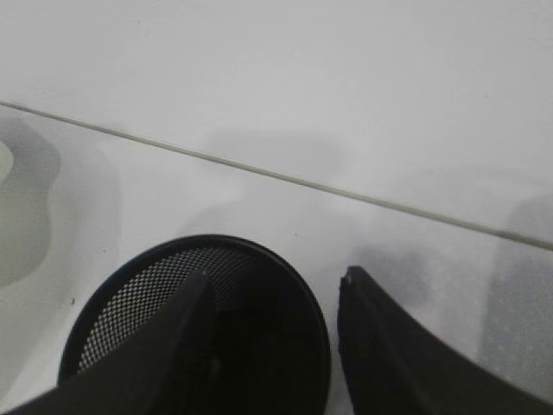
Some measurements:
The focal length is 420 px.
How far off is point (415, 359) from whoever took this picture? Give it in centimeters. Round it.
7 cm

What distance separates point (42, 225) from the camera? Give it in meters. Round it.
0.28 m

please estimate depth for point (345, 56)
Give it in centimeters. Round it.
33 cm

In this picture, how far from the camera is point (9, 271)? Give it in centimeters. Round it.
26 cm

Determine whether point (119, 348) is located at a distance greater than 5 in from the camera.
No

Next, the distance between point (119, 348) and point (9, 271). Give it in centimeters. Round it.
23 cm

